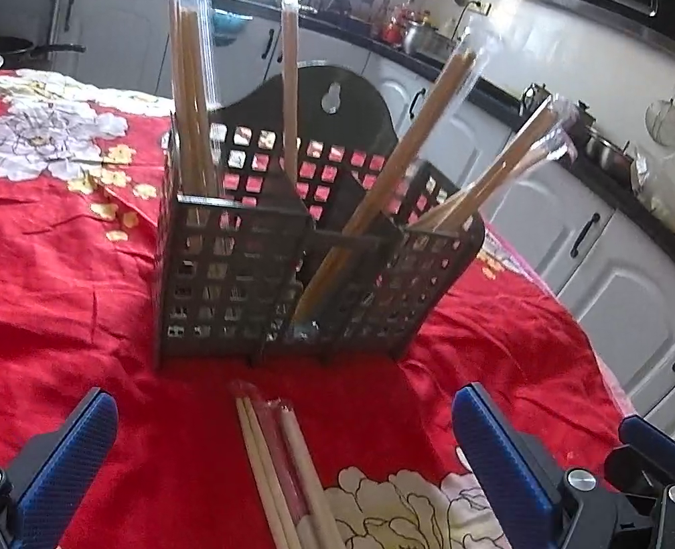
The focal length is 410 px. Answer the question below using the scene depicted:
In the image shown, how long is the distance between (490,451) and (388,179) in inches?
5.86

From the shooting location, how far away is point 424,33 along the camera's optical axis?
5.007 feet

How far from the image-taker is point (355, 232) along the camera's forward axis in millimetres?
223

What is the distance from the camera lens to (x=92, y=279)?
0.751 feet

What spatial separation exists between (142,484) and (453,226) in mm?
215

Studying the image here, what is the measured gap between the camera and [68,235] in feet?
0.81

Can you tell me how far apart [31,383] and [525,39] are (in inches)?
80.07

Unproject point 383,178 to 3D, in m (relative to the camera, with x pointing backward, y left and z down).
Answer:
(-0.209, -0.024, -0.049)

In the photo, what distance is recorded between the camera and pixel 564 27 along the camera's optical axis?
133.8 cm

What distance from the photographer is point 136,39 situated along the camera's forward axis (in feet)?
3.80

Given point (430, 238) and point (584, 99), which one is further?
point (584, 99)

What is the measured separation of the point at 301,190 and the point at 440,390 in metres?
0.17

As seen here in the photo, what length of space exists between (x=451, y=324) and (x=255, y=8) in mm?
1430

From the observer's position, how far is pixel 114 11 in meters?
1.05

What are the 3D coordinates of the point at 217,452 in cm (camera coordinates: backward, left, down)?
(-18.1, 5.6, 8.6)

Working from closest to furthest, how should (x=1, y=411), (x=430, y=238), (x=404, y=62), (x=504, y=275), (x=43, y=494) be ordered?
(x=43, y=494) → (x=1, y=411) → (x=430, y=238) → (x=504, y=275) → (x=404, y=62)

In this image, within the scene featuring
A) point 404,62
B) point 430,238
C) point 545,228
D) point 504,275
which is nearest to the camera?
point 430,238

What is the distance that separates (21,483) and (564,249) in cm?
109.8

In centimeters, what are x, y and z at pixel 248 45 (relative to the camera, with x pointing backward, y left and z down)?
(-135.1, 30.4, -86.0)

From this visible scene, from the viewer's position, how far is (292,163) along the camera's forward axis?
0.695ft

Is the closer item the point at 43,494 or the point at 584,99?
the point at 43,494

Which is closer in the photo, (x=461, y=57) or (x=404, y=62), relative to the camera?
(x=461, y=57)

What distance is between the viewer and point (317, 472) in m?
0.19
